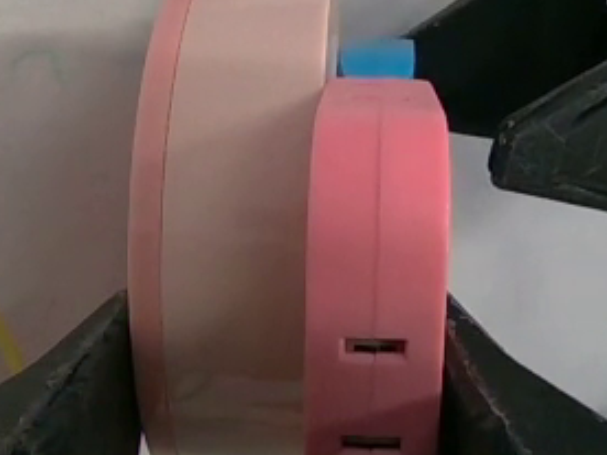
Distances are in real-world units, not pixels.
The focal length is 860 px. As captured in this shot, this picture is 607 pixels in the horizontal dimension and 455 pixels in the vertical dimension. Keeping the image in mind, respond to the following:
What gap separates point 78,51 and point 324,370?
0.391ft

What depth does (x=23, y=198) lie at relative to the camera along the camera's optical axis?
0.190 m

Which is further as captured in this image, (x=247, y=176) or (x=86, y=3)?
(x=86, y=3)

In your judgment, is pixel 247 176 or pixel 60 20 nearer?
pixel 247 176

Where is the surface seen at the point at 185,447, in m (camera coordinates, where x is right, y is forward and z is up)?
(-0.018, 0.135, -0.033)

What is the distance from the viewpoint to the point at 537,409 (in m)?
0.093

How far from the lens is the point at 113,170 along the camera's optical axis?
8.19 inches

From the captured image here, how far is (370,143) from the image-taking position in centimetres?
11.3

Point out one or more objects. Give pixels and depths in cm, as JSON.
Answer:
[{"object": "round pink socket", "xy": [234, 220], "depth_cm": 12.2}]

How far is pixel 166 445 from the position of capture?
5.29 inches

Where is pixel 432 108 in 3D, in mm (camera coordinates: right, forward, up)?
(18, 119, 17)

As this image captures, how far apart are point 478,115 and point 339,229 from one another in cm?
15.5

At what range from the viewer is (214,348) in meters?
0.125

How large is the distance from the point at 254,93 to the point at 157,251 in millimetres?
27

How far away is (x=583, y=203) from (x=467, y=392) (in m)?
0.087

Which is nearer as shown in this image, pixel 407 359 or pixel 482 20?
pixel 407 359

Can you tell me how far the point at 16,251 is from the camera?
0.189 meters

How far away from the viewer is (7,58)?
0.610ft
